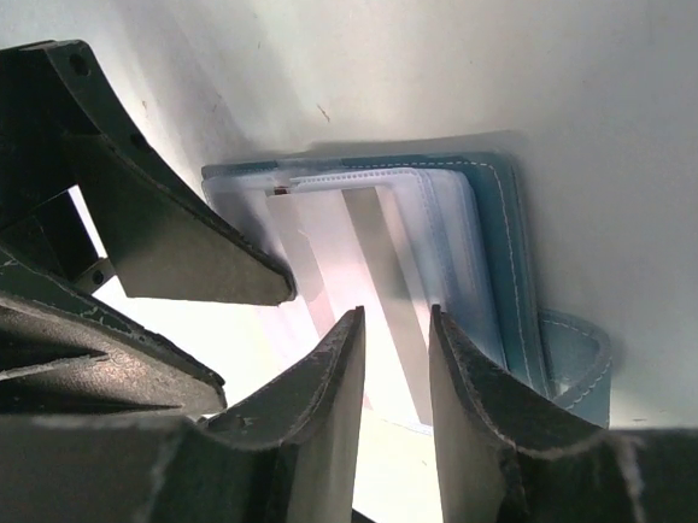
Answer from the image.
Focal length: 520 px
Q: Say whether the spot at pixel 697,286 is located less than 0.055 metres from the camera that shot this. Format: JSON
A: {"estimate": false}
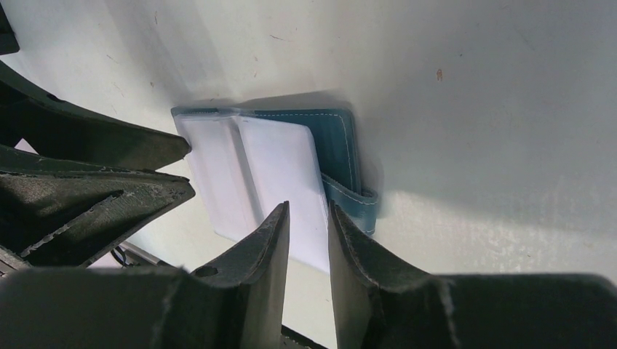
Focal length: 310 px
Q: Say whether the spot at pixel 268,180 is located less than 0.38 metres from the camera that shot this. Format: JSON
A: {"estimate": true}
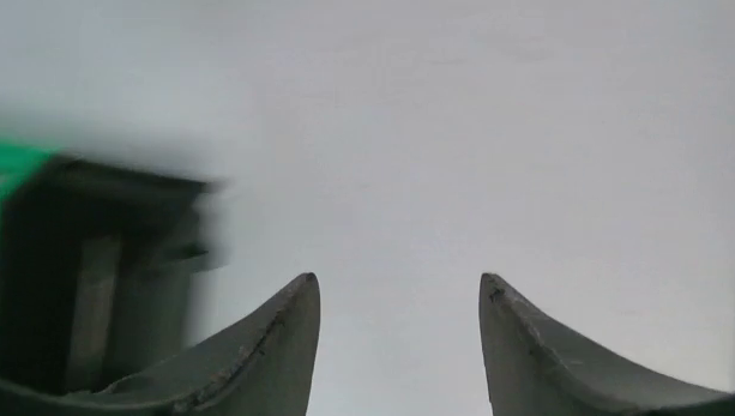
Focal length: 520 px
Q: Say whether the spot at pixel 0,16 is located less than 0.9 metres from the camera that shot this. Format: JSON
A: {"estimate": true}
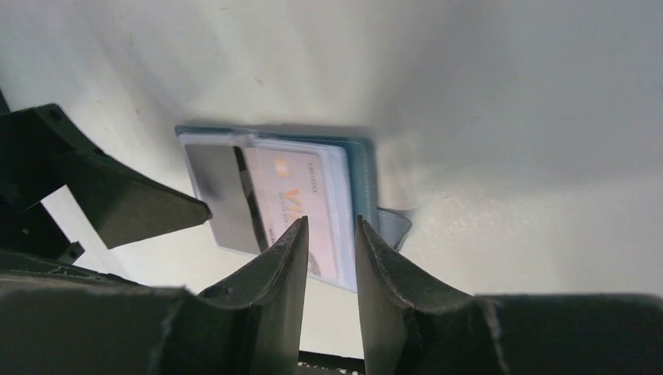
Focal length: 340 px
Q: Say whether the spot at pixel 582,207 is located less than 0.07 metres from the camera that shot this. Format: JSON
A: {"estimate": false}
